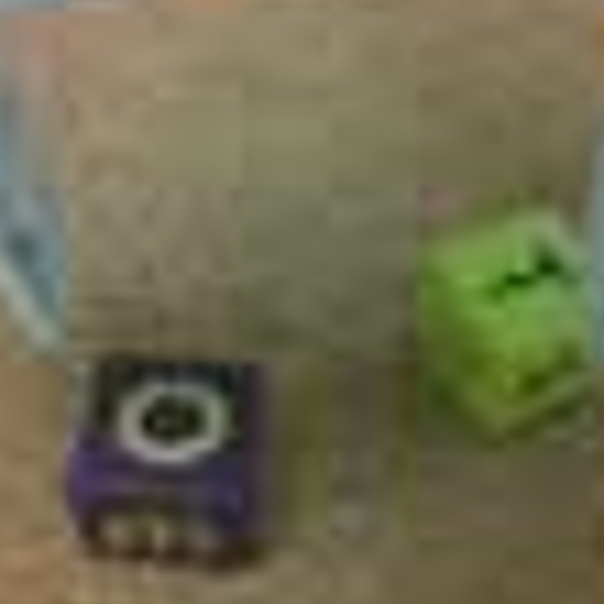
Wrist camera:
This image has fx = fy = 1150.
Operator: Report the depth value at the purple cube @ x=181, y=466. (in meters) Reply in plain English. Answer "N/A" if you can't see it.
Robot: The purple cube @ x=181, y=466 has a depth from the camera of 0.231 meters.
